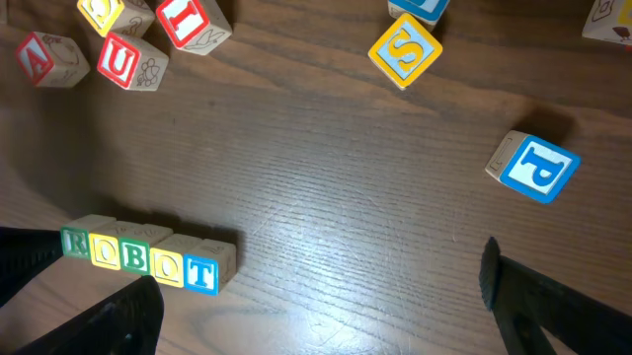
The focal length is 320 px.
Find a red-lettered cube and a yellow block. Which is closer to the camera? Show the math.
Red-lettered cube: pixel (132, 63), depth ≈ 21.6 cm
Yellow block: pixel (165, 260), depth ≈ 24.8 cm
Depths: 21.6 < 24.8
Answer: red-lettered cube
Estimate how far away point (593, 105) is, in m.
0.183
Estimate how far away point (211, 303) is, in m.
0.284
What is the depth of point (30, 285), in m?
0.342
